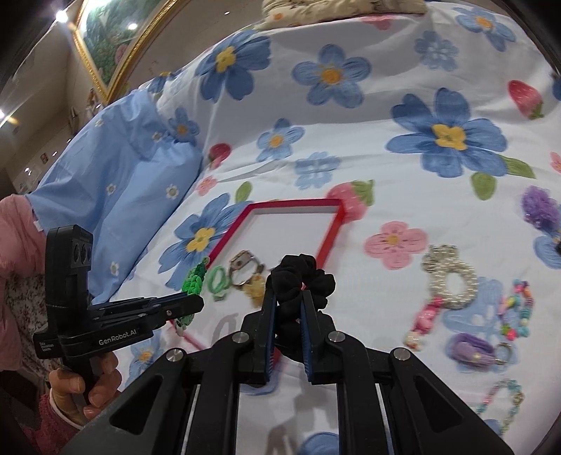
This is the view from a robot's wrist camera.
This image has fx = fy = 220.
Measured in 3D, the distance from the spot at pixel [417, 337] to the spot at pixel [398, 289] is 6.1 cm.
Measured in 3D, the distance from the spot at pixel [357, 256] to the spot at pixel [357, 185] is 15.3 cm.
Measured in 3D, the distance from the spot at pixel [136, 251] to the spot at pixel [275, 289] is 62.3 cm.
